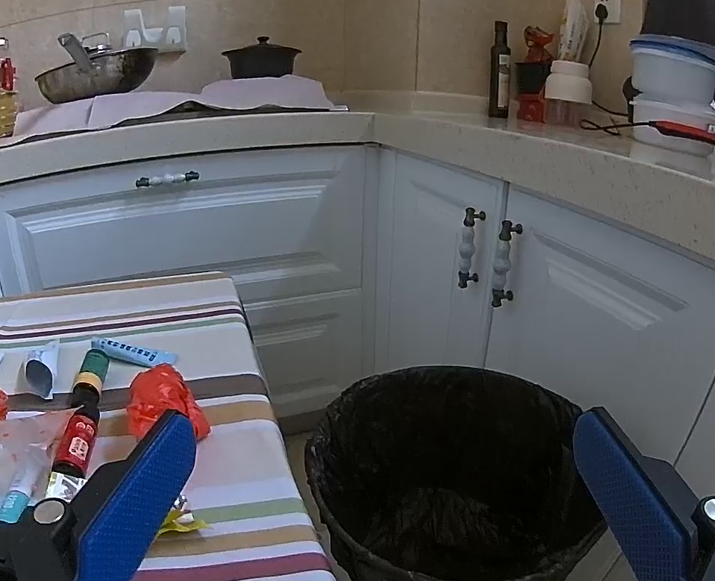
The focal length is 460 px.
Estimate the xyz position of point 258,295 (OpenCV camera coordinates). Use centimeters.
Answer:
(-20.4, 1.1, 93.8)

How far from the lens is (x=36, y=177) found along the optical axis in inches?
26.33

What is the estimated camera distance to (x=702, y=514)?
5.8 centimetres

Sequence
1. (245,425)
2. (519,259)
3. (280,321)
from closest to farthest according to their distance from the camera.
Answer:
1. (245,425)
2. (519,259)
3. (280,321)

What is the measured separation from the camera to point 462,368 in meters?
0.486

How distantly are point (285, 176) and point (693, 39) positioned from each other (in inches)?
36.26

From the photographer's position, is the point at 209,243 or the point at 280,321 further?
the point at 280,321

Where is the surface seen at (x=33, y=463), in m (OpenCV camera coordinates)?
(-0.206, 0.108, 0.222)

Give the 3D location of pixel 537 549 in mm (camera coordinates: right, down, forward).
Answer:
(188, 279, 408)

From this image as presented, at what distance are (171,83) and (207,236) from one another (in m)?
0.647

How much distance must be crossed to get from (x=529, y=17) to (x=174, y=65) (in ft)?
3.227

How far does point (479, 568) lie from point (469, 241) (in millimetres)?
422

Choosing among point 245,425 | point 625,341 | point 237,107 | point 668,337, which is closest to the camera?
point 245,425

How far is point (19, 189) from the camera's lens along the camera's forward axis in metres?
0.664

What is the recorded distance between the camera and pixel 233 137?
2.548 ft

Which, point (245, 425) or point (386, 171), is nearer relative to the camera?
point (245, 425)

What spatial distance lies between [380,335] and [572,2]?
94.9 centimetres

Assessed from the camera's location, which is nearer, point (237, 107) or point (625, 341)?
point (625, 341)

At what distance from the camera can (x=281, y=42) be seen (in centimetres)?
123.0

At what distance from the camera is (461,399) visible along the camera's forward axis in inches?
19.08

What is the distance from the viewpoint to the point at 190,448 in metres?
0.107

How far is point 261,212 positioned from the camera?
0.869 metres

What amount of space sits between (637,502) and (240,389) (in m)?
0.310
